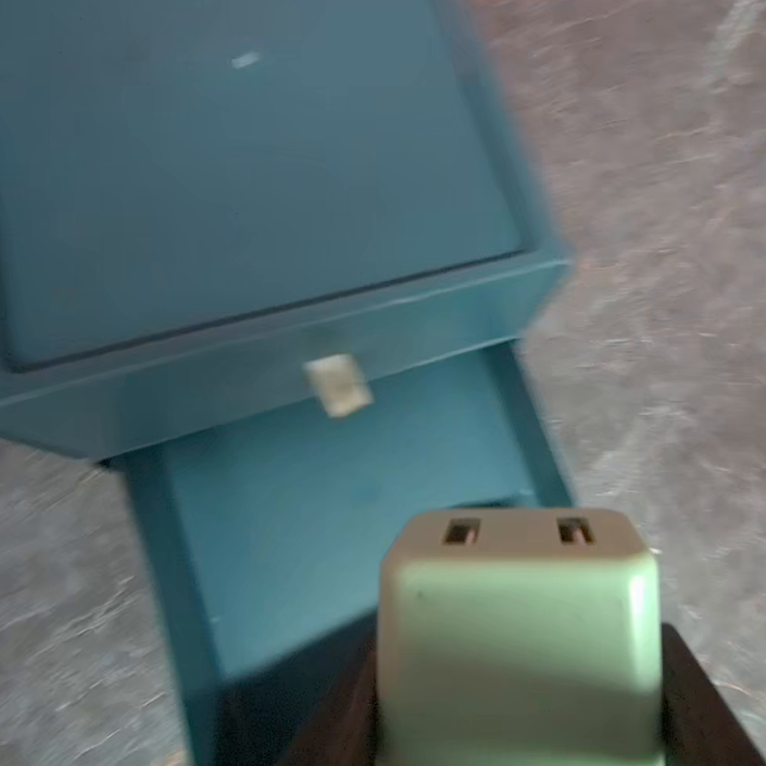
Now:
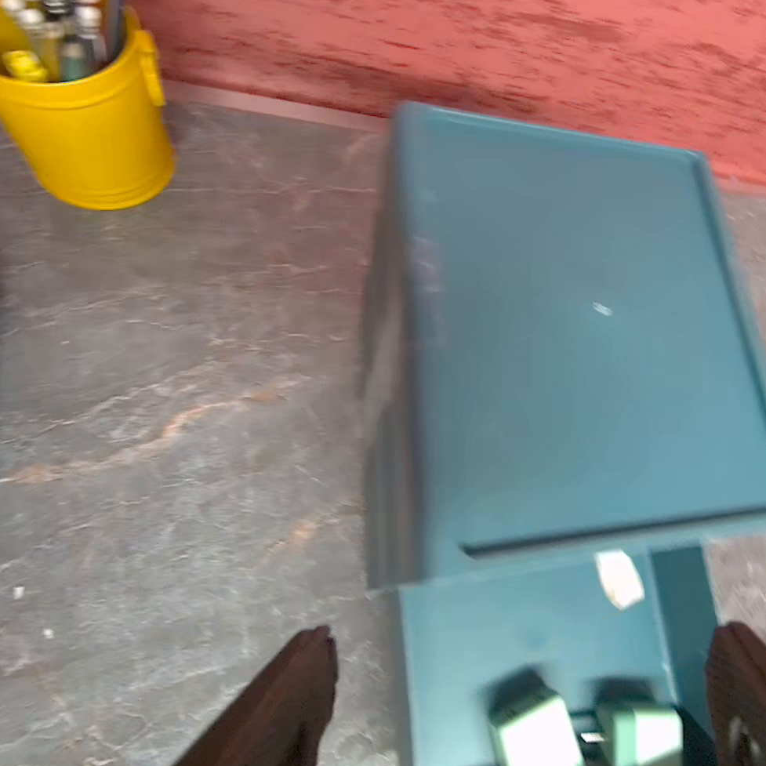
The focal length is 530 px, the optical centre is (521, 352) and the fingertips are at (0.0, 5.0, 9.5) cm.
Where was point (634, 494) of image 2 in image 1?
[292, 268]
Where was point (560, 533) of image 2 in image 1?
[179, 330]
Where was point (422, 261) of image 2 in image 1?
out of view
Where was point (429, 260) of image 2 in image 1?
out of view
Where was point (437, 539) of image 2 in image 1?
out of view
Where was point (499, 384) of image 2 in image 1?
[71, 167]
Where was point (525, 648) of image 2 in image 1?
[357, 505]
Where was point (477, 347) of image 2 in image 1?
[33, 127]
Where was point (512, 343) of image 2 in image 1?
[92, 116]
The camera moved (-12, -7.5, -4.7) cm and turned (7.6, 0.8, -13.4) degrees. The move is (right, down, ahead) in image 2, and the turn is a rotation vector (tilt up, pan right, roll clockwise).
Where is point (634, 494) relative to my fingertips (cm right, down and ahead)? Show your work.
Same point in image 1: (292, 268)
Lens distortion: small
Without the rotation = (292, 268) rotated by (-7.6, -0.8, 13.4) degrees = (305, 287)
Parallax in x = 305 − 634 = -329 px
Pixels from centre = 305 − 521 = -216 px
Depth = (focal length × move right − pixels from centre × move ahead) ÷ parallax = (530 × (-12) − (-216) × (-4.7)) ÷ (-329) = (-6360 − 1015.2) ÷ (-329) = -7375.2 ÷ (-329) = 22.4 cm
Right of the camera ≈ 4.8 cm
Down from the camera ≈ 5.6 cm
From the fingertips = (right, down, depth) − fingertips = (4.8, 5.6, 22.4) − (0.0, 5.0, 9.5) = (4.8, 0.6, 12.9) cm
Between the fingers? no
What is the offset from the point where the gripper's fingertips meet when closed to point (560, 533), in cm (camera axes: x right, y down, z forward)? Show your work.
Same point in image 1: (179, 330)
Lens distortion: small
Without the rotation = (179, 330) rotated by (-7.6, -0.8, 13.4) degrees = (177, 320)
Parallax in x = 177 − 560 = -383 px
Pixels from centre = 177 − 521 = -344 px
Depth = (focal length × move right − pixels from centre × move ahead) ÷ parallax = (530 × (-12) − (-344) × (-4.7)) ÷ (-383) = (-6360 − 1616.8) ÷ (-383) = -7976.8 ÷ (-383) = 20.8 cm
Right of the camera ≈ 1.6 cm
Down from the camera ≈ 6.7 cm
From the fingertips = (right, down, depth) − fingertips = (1.6, 6.7, 20.8) − (0.0, 5.0, 9.5) = (1.6, 1.7, 11.3) cm
Between the fingers? no
